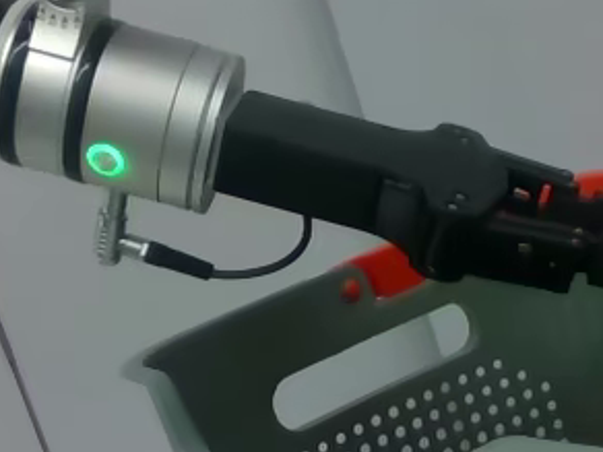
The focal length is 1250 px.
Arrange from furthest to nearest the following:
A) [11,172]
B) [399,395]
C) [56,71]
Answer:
[11,172], [399,395], [56,71]

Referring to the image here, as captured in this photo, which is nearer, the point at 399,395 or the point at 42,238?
the point at 399,395

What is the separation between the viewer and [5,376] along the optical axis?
2.744 ft

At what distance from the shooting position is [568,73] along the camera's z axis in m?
0.655

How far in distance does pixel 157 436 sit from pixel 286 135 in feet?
1.658

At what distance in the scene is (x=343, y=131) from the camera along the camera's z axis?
42.3 cm

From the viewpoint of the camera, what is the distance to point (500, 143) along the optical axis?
2.430 ft

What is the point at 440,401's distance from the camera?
0.606 m

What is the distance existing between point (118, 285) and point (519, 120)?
31.0 centimetres

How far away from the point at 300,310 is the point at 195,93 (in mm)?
191

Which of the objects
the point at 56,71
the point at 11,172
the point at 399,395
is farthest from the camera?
the point at 11,172

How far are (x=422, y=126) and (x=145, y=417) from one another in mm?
280

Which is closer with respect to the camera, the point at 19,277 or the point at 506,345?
the point at 506,345

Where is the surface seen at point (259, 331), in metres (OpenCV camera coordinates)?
(-0.019, 0.048, 0.569)

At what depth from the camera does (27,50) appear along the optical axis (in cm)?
41.3

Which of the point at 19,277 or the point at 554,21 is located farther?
the point at 19,277

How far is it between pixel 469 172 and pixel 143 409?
1.660 ft

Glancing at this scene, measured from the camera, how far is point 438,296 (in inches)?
23.95

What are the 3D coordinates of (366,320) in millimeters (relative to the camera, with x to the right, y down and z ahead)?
(31, 45, 594)

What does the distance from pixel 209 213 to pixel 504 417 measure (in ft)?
1.103

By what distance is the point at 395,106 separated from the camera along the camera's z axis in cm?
85.7

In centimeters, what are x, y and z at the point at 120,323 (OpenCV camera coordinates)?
(-12.5, 6.7, 86.8)

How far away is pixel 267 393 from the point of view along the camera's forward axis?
0.568 meters
